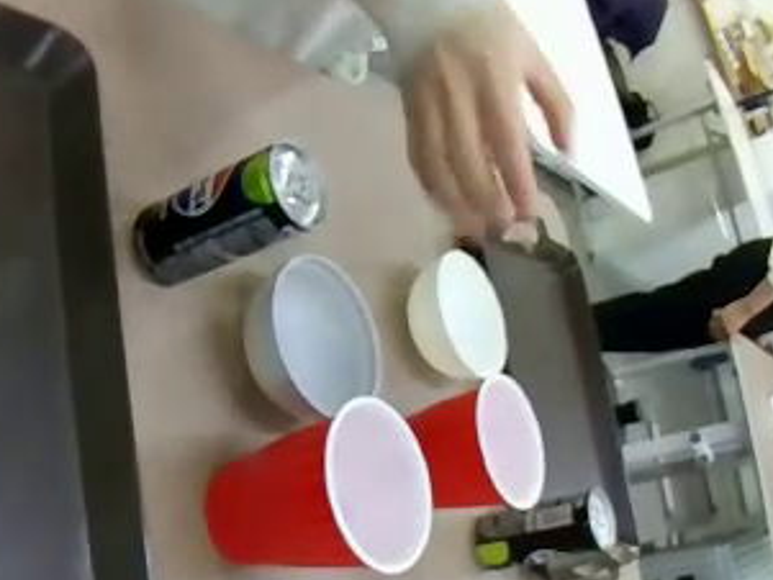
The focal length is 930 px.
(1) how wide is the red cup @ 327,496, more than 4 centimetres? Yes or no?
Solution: yes
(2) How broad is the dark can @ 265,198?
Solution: approx. 4.9 centimetres
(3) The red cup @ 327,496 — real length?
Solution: approx. 12.8 centimetres
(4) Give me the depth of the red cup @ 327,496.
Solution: approx. 47.9 centimetres
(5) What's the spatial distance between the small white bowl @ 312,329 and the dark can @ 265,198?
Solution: approx. 16.7 centimetres
